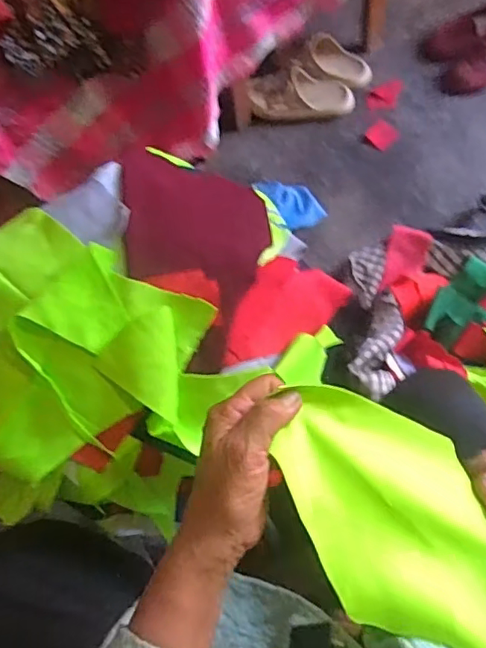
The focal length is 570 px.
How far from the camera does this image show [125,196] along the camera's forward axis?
21.08 inches

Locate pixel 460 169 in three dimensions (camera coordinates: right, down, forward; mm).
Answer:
(431, -307, 1120)

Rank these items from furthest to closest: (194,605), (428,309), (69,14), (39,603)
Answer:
(428,309)
(69,14)
(39,603)
(194,605)

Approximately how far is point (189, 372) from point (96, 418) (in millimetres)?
83

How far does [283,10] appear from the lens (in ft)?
2.836

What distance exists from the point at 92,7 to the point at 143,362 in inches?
21.87

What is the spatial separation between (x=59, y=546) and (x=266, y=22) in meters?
0.771

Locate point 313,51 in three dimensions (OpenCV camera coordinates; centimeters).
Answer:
(14.9, -57.5, 119.7)

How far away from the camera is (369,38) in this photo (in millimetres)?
1215

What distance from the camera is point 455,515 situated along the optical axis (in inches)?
15.98

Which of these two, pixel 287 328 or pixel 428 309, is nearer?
pixel 287 328

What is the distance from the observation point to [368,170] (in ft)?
3.750

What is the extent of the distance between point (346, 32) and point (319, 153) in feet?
1.179

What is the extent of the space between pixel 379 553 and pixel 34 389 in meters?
0.292

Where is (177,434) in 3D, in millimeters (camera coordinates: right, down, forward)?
(-53, 88, 462)

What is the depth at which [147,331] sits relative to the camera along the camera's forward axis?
0.458m

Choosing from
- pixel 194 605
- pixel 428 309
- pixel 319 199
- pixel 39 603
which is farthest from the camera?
pixel 319 199

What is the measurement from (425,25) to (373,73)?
7.76 inches

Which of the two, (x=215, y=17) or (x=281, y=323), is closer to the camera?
(x=281, y=323)

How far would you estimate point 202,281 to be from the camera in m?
0.482

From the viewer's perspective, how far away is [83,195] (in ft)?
1.788

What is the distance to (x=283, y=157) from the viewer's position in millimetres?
1170

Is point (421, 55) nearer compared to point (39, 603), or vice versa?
point (39, 603)
